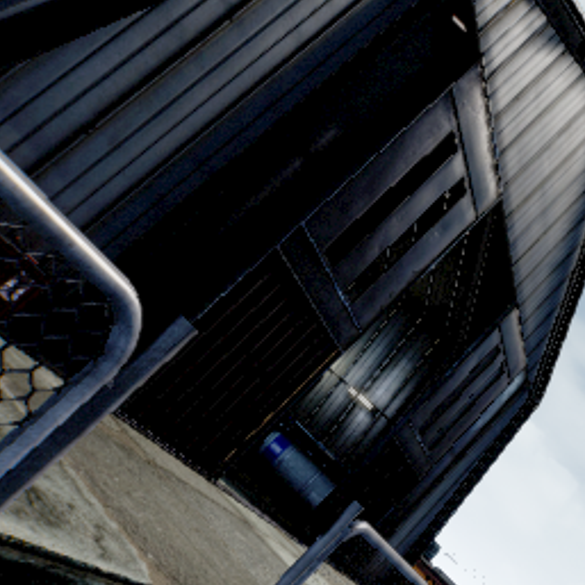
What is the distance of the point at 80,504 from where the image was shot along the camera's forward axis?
7.29 metres

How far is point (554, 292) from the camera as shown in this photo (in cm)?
2568

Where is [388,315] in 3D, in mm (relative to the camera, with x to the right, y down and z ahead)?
(4863, 1165, 35552)

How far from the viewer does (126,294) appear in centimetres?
195

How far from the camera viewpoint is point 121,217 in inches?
493

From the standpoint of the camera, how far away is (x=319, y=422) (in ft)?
116

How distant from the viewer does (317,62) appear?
13.3 metres

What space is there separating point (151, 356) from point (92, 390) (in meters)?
0.18

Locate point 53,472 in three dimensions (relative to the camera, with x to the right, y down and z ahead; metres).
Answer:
(-2.23, 1.77, 7.53)

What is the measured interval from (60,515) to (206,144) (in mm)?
7634

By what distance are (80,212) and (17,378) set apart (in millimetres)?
3037

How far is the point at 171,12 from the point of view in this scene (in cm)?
1125

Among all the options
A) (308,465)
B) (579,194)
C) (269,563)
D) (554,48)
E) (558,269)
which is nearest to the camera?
(269,563)

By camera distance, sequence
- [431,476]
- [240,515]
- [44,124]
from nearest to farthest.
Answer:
[44,124]
[240,515]
[431,476]

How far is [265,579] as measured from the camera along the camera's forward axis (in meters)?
12.4

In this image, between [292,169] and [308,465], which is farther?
[308,465]

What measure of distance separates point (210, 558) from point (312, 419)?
25923 mm

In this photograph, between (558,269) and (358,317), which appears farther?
(558,269)

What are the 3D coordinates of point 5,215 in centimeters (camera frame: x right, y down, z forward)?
(-386, -102, 1135)

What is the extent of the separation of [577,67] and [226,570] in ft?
50.9

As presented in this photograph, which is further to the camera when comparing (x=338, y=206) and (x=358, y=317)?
(x=358, y=317)

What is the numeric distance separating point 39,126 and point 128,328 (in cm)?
968

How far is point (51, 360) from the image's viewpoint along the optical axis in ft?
43.6
